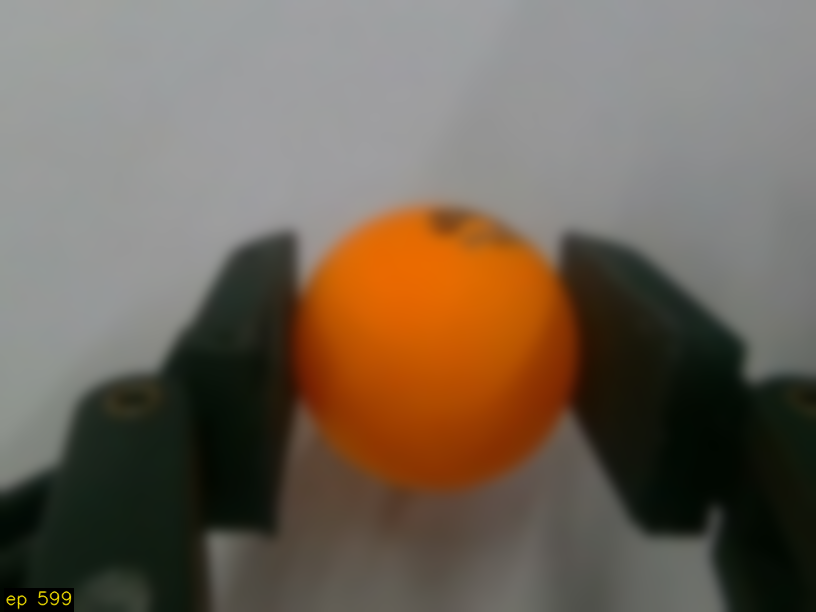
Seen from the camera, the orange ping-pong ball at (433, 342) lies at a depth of 3 inches.
